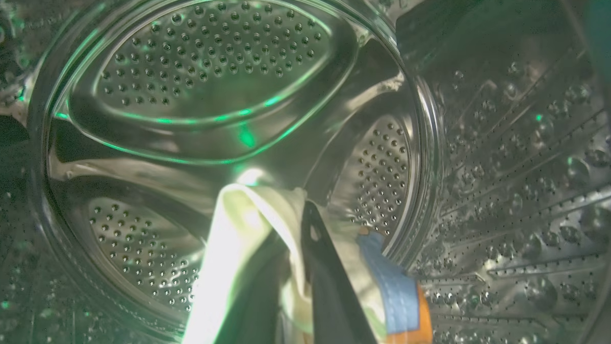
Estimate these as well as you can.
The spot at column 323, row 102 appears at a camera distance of 32 centimeters.
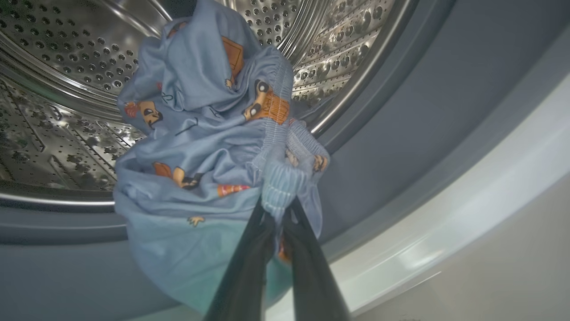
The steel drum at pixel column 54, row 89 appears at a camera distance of 31 centimeters.
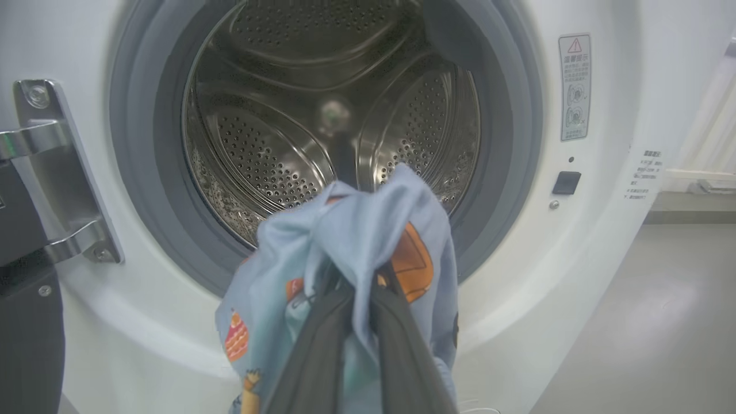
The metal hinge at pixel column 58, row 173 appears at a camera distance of 19 centimeters.
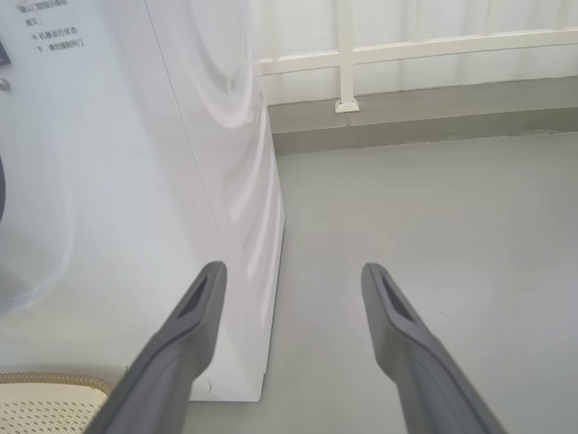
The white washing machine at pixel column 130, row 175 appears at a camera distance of 25 centimeters.
